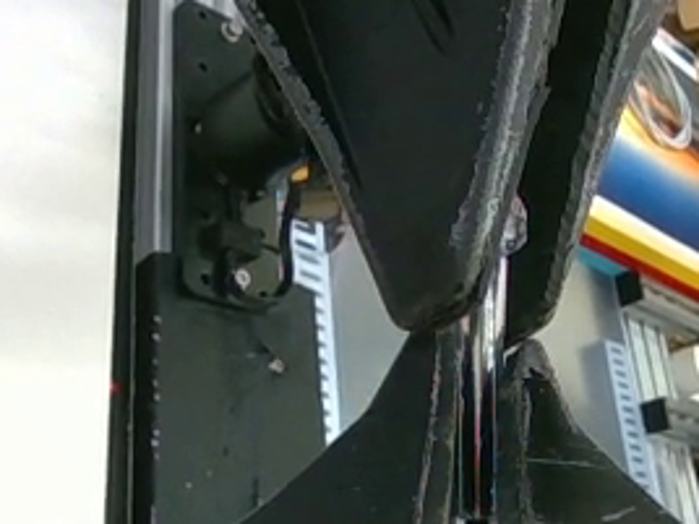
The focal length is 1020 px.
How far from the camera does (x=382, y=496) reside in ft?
0.290

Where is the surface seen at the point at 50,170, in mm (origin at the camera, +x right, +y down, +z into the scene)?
(-148, -46, 527)

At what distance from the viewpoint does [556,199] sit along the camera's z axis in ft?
0.476

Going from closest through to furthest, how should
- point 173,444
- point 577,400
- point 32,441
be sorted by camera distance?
point 32,441 < point 173,444 < point 577,400

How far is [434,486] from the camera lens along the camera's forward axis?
0.297 feet

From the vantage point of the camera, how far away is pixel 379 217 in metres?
0.134

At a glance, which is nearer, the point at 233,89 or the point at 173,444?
the point at 173,444

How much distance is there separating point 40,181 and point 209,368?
128mm

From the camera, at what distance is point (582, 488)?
0.288 ft

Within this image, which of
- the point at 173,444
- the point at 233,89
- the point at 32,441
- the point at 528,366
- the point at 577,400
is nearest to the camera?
the point at 528,366

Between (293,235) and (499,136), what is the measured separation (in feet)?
1.687

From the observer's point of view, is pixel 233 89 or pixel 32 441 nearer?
pixel 32 441

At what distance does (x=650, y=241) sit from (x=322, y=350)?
1.327 ft

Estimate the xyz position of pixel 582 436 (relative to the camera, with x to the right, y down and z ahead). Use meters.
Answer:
(0.024, 0.018, 0.103)

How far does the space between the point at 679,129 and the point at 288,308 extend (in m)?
0.627

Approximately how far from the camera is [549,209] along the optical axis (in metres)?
0.145

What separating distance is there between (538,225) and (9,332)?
37.9 centimetres

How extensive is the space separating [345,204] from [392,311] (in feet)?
0.053

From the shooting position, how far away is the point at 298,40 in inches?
5.73

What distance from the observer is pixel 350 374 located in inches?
24.89

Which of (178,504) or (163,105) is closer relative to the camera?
(178,504)

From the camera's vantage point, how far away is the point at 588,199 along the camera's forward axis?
150mm

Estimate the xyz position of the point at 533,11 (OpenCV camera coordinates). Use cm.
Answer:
(2.4, -3.2, 12.9)
